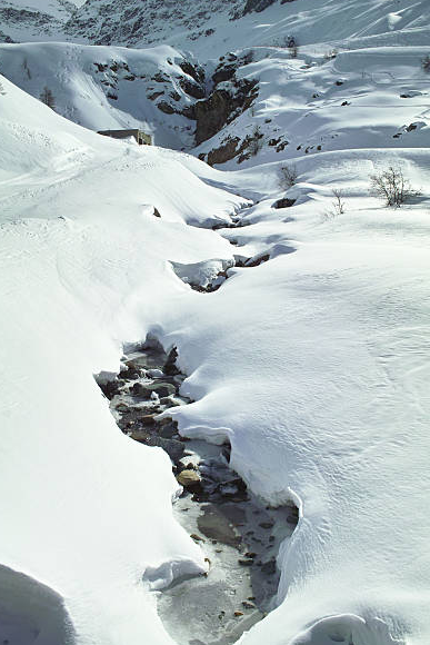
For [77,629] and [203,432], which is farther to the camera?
[203,432]

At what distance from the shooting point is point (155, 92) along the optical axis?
50.9 metres

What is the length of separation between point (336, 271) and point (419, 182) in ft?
36.4

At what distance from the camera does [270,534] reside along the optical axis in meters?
3.60

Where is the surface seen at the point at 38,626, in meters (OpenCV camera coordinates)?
(-0.88, 1.51, 2.28)

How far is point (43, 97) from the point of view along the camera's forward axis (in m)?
43.7

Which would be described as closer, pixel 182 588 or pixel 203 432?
pixel 182 588

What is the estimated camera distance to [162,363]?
6.89 metres

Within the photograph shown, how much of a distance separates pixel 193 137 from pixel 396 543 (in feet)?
165

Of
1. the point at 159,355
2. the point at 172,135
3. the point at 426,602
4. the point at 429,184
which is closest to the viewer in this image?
the point at 426,602

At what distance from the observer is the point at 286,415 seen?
4.28 metres

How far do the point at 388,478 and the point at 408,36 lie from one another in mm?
48935

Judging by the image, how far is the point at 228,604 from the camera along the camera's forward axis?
2.98 metres

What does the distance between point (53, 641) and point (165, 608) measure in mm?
840

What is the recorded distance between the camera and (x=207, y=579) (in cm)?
315

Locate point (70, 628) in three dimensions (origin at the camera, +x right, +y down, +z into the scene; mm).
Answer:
(-710, 1504, 2252)

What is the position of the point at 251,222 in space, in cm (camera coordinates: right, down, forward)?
(129, -351, 1627)

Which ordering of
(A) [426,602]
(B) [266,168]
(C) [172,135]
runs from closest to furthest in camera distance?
(A) [426,602] < (B) [266,168] < (C) [172,135]

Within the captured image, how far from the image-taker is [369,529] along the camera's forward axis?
9.26ft

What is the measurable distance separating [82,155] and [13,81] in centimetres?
3823

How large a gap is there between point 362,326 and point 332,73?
39.6 meters

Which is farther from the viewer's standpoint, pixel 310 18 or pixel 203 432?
pixel 310 18

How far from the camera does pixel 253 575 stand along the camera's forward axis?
10.6ft
